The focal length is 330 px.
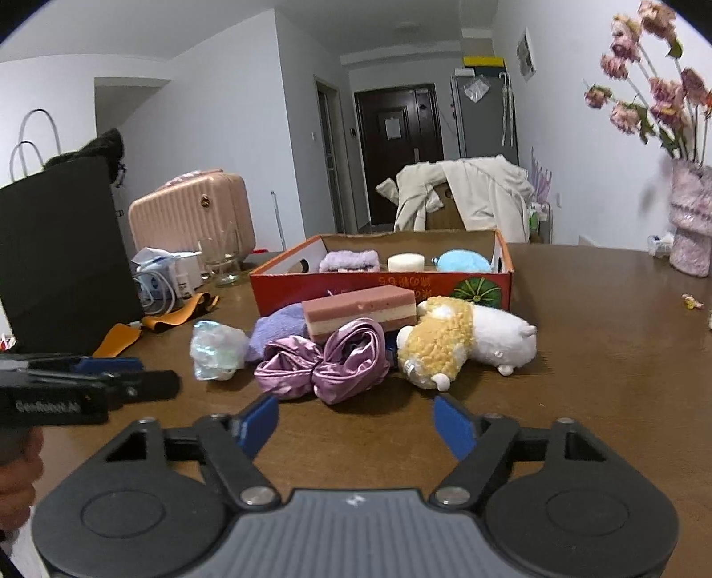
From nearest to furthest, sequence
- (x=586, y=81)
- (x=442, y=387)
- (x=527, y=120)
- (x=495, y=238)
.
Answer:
1. (x=442, y=387)
2. (x=495, y=238)
3. (x=586, y=81)
4. (x=527, y=120)

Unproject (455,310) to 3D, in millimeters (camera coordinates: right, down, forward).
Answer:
(88, -10, 289)

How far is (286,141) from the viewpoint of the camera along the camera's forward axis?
2.571 meters

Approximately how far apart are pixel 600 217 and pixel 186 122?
3.586 meters

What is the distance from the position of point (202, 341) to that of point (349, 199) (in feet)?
13.649

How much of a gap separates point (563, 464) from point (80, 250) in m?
0.608

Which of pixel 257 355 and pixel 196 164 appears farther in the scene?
pixel 196 164

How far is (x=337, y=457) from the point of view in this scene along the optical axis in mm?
226

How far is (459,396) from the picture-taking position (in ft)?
0.878

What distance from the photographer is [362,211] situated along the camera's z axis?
4633mm

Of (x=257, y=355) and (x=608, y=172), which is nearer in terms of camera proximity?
(x=257, y=355)

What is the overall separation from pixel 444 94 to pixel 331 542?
5.029m

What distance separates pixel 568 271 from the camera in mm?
488

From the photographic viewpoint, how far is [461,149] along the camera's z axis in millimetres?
2646

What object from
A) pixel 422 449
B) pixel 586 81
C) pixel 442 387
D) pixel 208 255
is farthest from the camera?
pixel 586 81

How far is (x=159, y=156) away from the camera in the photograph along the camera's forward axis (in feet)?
9.427

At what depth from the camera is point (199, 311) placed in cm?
52.8

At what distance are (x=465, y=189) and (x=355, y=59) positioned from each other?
4.037 metres

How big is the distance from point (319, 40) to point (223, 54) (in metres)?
1.326

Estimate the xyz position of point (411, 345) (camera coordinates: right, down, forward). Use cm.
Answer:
(4.4, 1.9, 26.5)

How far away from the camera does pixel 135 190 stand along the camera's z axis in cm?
313.8

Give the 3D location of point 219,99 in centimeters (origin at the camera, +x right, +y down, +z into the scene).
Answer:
(-132.4, -214.2, 246.4)
